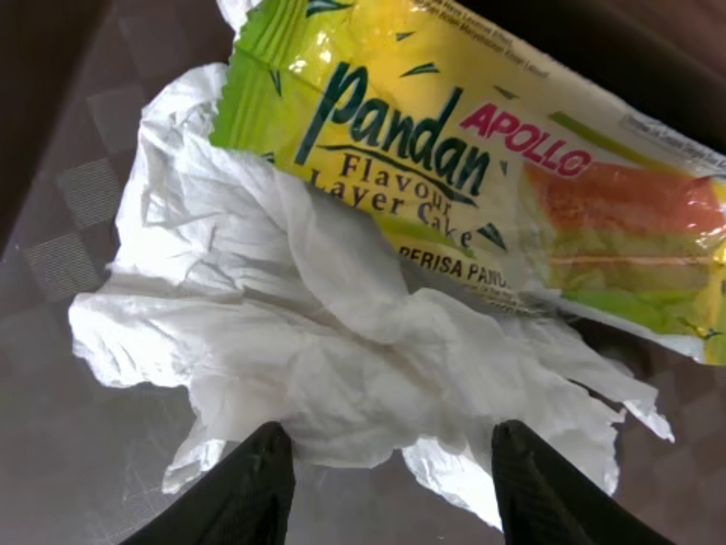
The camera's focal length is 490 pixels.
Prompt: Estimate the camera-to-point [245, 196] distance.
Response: 10.1 centimetres

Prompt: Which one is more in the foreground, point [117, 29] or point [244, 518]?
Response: Point [244, 518]

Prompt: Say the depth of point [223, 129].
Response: 9.6 centimetres

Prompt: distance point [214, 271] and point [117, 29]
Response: 5.4 centimetres

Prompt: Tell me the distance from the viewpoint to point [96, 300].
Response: 9.6 centimetres

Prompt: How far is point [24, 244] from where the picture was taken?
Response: 10.6 centimetres

